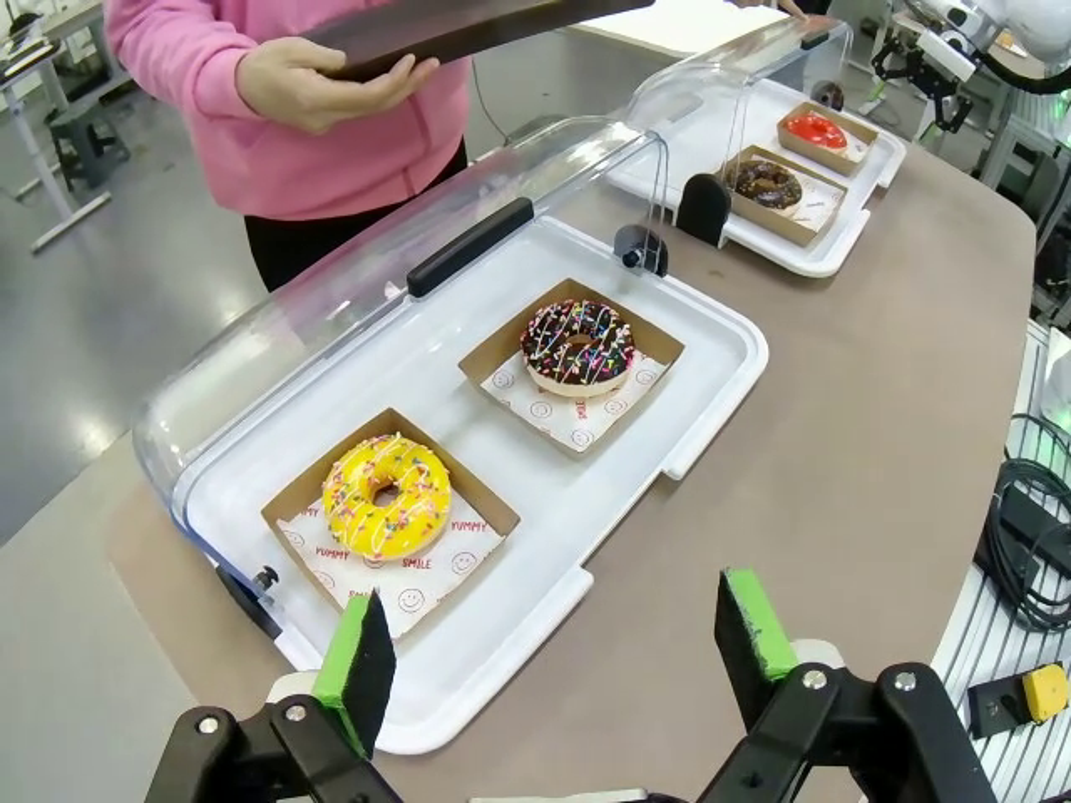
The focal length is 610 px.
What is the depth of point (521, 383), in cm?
50.8
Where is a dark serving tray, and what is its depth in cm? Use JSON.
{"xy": [365, 37], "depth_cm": 39.9}
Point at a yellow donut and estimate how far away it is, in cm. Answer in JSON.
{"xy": [392, 531], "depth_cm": 39.9}
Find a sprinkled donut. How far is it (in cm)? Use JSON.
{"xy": [578, 350], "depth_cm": 48.3}
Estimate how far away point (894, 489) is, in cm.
45.2
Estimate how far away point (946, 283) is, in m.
0.607
